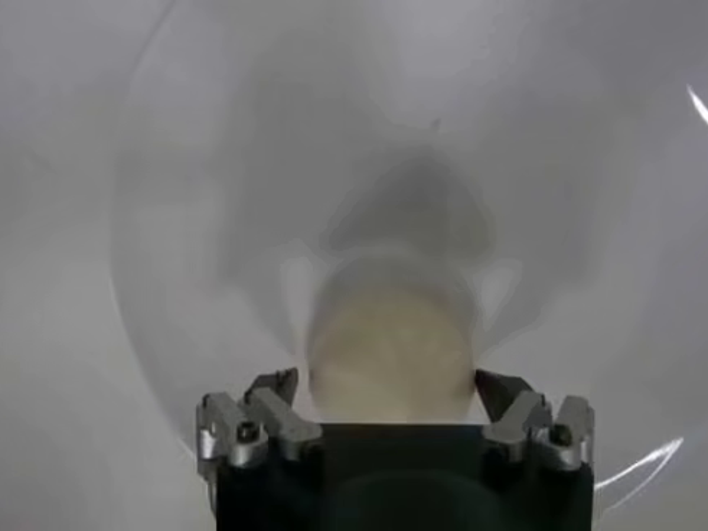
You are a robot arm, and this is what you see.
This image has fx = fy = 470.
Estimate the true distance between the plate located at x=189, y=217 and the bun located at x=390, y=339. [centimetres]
11.1 centimetres
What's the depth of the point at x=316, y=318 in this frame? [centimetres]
23.8 centimetres
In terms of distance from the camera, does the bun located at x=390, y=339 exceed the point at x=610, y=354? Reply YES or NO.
NO
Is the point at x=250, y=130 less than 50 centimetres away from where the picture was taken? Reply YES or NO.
YES
